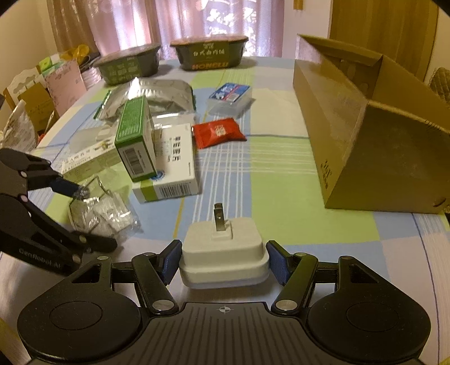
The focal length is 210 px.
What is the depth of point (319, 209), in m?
0.212
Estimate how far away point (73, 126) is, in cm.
37.0
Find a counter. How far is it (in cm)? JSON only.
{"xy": [281, 174], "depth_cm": 24.7}
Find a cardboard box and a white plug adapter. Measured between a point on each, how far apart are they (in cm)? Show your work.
Cardboard box: at (365, 135), depth ≈ 13.3 cm
White plug adapter: at (224, 250), depth ≈ 11.7 cm
Gap in the image plane ≈ 13.6 cm
Depth gap = 13.3 - 11.7 = 1.6 cm
Total distance = √(gap in the image plane² + depth gap²) = √(13.6² + 1.6²) = 13.7 cm
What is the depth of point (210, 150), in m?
0.281
